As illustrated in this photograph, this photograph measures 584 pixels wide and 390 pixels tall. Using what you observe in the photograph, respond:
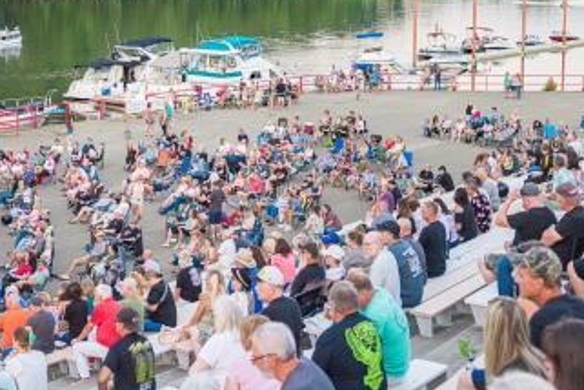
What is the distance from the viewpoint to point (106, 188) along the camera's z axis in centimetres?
2211

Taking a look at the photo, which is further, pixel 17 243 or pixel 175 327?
pixel 17 243

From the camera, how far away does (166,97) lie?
34238mm

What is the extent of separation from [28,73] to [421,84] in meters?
26.9

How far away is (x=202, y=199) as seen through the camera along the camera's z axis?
19151mm

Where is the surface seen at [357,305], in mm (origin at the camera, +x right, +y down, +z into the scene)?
(369, 617, 5699)

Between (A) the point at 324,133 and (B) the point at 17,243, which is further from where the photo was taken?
(A) the point at 324,133

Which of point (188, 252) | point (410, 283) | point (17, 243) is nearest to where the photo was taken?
point (410, 283)

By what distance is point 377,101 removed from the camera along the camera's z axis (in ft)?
114

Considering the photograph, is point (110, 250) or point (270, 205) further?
point (270, 205)

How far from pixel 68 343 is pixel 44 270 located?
4818 mm

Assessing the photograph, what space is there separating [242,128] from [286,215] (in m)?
11.5

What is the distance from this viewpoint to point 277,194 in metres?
21.6

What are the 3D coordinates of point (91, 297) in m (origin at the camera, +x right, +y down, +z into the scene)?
(-2.30, 1.18, 11.98)

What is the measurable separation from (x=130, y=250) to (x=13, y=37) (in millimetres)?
55760

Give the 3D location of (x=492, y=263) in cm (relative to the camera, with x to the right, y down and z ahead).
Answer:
(166, 57, 834)

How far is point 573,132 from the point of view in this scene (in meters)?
27.2

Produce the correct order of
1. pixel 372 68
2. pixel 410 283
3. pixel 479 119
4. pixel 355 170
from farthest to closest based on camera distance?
pixel 372 68, pixel 479 119, pixel 355 170, pixel 410 283

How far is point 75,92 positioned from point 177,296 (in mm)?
28110

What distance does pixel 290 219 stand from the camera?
1878 centimetres

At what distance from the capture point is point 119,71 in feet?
130

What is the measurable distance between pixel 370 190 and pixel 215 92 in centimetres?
1747

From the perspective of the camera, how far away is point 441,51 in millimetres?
62472
